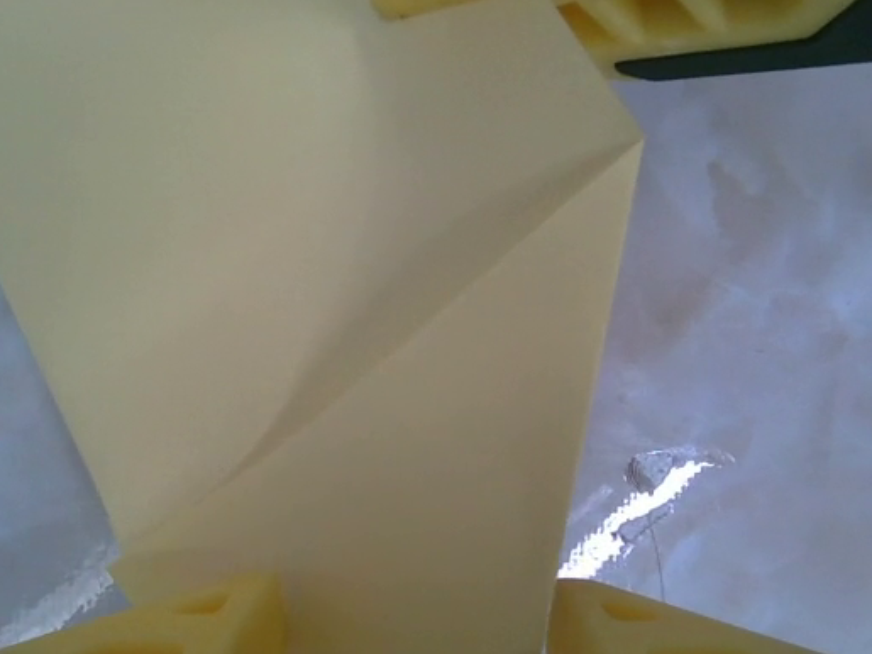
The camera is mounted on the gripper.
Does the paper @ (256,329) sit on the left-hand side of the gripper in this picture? Yes.
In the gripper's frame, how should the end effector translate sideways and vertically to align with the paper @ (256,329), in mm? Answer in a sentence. Shift 26 mm left and 30 mm up.
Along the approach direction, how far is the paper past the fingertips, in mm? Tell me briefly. 29 mm along the approach axis.
